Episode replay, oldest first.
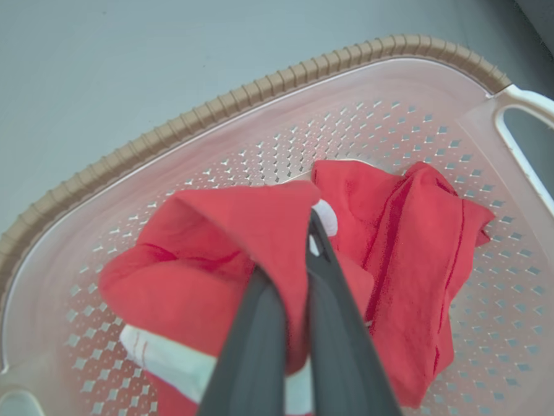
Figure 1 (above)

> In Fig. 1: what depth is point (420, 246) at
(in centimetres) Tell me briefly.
About 17.2 centimetres from the camera.
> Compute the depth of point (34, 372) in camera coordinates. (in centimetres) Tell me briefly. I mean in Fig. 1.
Somewhere near 14.0 centimetres.
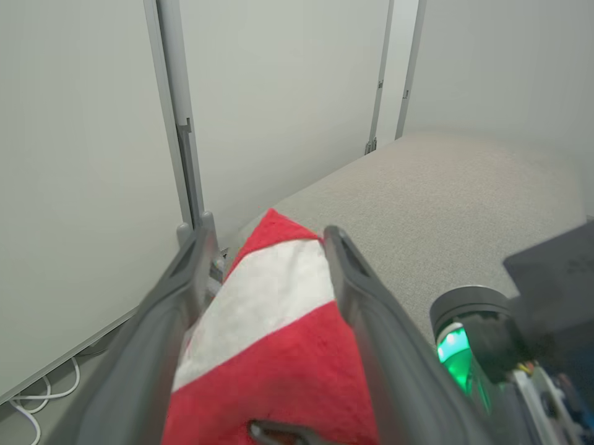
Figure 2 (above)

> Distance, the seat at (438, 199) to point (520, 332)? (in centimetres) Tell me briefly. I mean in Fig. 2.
Somewhere around 60.4 centimetres.
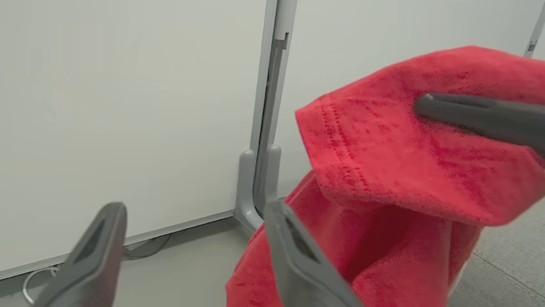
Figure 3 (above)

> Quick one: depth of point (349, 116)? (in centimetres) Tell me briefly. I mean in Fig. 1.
Estimated at 20.3 centimetres.
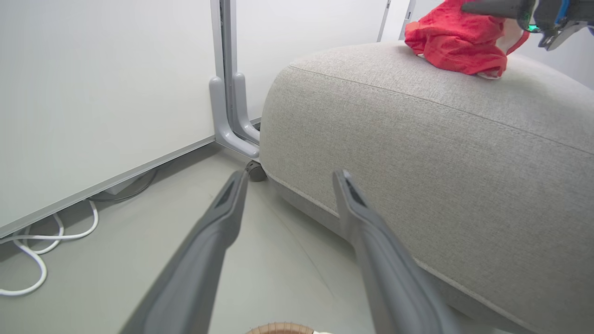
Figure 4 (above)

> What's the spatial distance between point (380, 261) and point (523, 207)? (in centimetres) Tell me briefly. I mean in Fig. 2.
The distance is about 35.9 centimetres.
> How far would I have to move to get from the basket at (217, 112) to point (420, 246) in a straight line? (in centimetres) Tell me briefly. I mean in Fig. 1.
I get 13.6 centimetres.
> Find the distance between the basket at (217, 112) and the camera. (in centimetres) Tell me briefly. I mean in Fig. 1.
It's roughly 14.6 centimetres from the lens.
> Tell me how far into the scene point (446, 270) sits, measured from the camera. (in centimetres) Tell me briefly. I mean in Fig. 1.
Roughly 16.1 centimetres from the viewpoint.
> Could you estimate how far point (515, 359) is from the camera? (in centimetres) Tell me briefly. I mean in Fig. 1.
I'd estimate 17.8 centimetres.
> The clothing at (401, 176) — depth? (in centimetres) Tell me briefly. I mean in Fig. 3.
The clothing at (401, 176) sits about 16.0 centimetres away.
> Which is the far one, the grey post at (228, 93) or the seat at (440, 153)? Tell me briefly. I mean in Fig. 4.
the grey post
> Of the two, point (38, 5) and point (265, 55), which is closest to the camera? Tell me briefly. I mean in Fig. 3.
Point (38, 5).
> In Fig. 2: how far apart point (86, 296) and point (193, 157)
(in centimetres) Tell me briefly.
Best guess: 39.7 centimetres.
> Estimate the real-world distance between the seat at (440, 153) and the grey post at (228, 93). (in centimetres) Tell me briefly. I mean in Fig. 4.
Approximately 56.2 centimetres.
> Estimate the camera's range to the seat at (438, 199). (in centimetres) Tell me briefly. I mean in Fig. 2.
The depth is 62.3 centimetres.
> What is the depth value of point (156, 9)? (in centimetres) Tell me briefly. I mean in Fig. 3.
62.4 centimetres, roughly.
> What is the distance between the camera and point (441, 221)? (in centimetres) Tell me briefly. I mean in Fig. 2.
Its depth is about 55.0 centimetres.
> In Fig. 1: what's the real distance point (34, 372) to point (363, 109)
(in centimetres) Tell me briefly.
Approximately 22.7 centimetres.
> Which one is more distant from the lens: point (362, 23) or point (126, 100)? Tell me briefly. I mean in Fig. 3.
Point (362, 23) is deeper.
